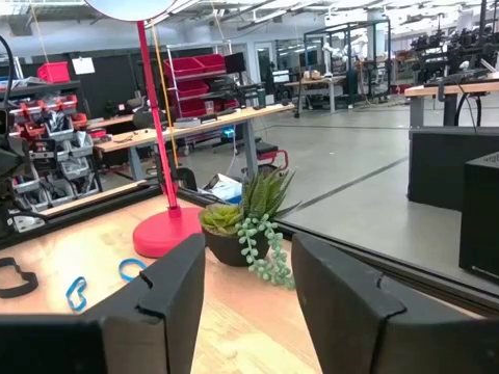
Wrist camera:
The plant @ (265,190) lies roughly 33.4 cm from the fingertips.
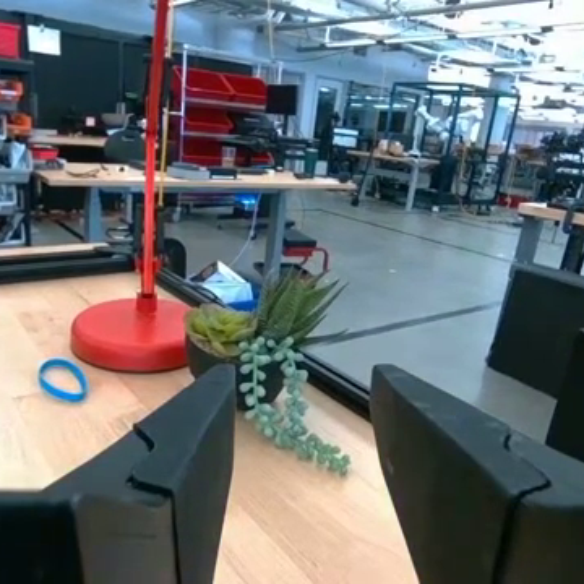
The plant @ (218,325) lies roughly 33.9 cm from the fingertips.
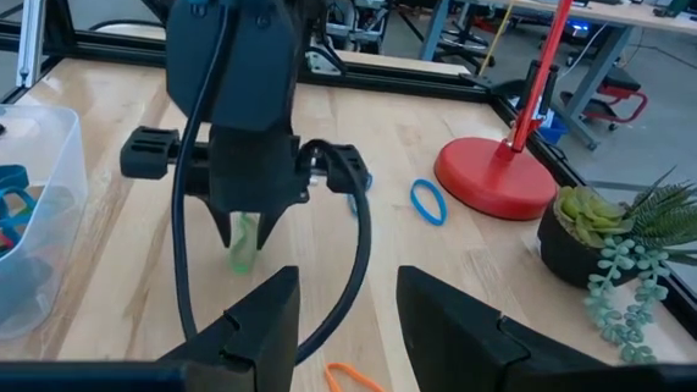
The plant @ (592,217) lies roughly 34.7 cm from the fingertips.
